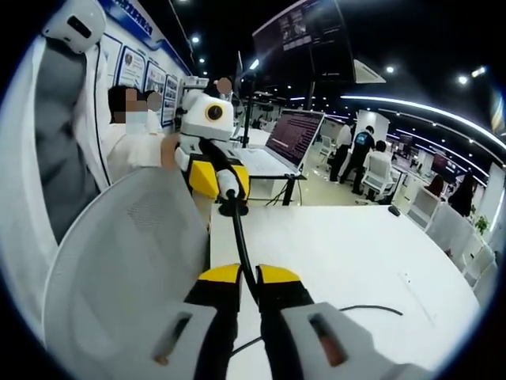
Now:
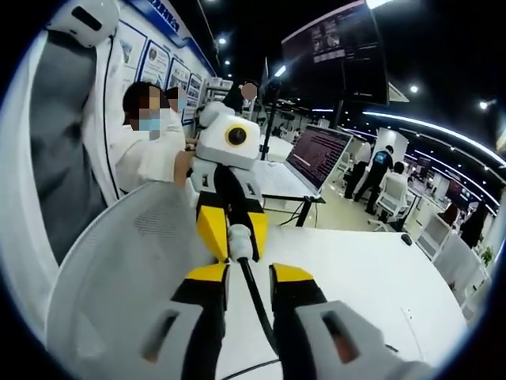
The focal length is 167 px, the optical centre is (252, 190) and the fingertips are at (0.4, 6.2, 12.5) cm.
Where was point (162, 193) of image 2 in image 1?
[151, 178]
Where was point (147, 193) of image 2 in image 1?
[137, 178]
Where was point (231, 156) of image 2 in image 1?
[211, 130]
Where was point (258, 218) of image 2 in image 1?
[240, 169]
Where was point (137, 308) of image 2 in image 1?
[135, 293]
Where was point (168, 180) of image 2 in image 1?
[156, 164]
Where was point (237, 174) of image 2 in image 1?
[218, 144]
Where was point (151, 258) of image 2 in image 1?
[144, 242]
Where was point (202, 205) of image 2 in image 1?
[193, 160]
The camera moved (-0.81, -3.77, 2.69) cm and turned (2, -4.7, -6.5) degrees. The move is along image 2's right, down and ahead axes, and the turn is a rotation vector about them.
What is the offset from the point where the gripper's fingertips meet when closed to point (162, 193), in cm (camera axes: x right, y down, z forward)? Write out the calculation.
Match in image 1: (151, 178)
Lens distortion: too large to triangulate
Depth by eye ≈ 26.5 cm
Right of the camera ≈ -16.0 cm
Down from the camera ≈ 0.5 cm
From the fingertips = (right, down, depth) - fingertips = (-16.0, 0.5, 26.5) - (0.4, 6.2, 12.5) = (-16.4, -5.7, 14.0) cm
Between the fingers? no
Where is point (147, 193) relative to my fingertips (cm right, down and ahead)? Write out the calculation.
Match in image 1: (137, 178)
Lens distortion: too large to triangulate
Depth by eye ≈ 23.0 cm
Right of the camera ≈ -16.9 cm
Down from the camera ≈ 0.4 cm
From the fingertips = (right, down, depth) - fingertips = (-16.9, 0.4, 23.0) - (0.4, 6.2, 12.5) = (-17.3, -5.8, 10.5) cm
Between the fingers? no
